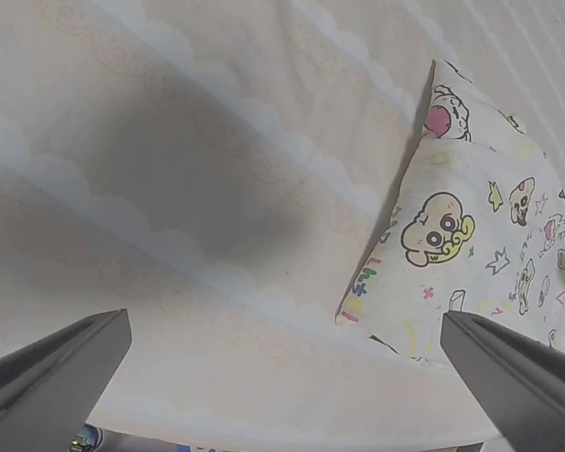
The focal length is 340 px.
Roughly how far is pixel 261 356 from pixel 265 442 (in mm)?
65

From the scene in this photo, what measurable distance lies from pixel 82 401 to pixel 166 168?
0.096 metres

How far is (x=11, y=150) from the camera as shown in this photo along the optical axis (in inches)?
4.34

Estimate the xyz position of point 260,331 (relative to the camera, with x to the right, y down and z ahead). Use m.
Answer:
(-0.011, 0.055, 0.178)

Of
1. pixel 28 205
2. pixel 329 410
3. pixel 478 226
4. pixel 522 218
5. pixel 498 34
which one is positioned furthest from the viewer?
pixel 498 34

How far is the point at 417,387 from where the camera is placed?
260 millimetres

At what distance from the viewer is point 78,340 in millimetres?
77

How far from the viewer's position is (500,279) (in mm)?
234

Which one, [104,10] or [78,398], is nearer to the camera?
[78,398]

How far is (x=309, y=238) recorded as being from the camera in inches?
7.33

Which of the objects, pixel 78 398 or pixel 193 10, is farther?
pixel 193 10

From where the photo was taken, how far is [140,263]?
5.64 inches

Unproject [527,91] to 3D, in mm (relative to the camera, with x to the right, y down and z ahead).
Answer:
(289, -144, 325)

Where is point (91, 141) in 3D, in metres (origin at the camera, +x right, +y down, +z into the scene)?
(-0.078, -0.032, 0.125)

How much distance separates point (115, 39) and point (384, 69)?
0.537ft

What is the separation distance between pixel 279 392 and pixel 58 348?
146mm

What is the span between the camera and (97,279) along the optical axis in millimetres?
136

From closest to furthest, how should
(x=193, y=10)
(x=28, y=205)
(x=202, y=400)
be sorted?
(x=28, y=205) → (x=193, y=10) → (x=202, y=400)

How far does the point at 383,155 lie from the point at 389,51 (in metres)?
0.074

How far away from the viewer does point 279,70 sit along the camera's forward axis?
0.165 metres

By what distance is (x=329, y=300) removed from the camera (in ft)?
0.648

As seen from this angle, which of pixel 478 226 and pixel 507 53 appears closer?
pixel 478 226

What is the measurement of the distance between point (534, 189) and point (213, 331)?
10.49 inches
